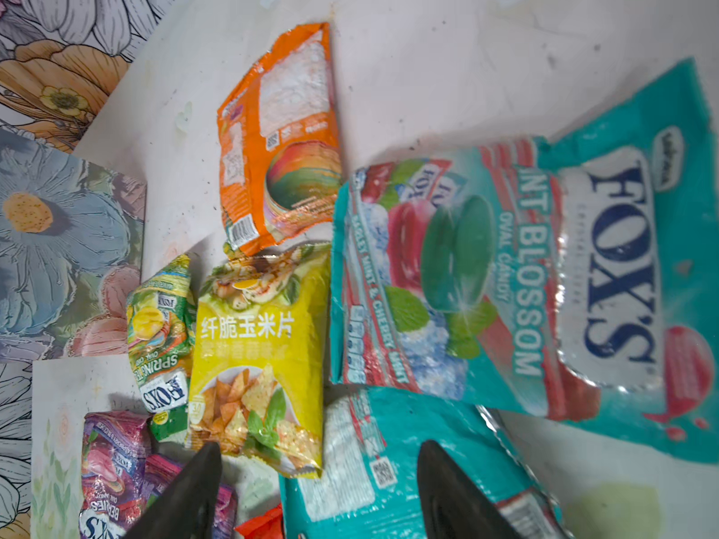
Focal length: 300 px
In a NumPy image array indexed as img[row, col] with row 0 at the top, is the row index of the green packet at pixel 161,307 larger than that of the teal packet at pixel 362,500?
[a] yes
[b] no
[b] no
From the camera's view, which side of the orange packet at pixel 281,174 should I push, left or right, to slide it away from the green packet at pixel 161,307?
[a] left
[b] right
[a] left
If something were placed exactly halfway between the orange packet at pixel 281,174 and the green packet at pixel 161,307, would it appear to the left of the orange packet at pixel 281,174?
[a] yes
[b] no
[a] yes
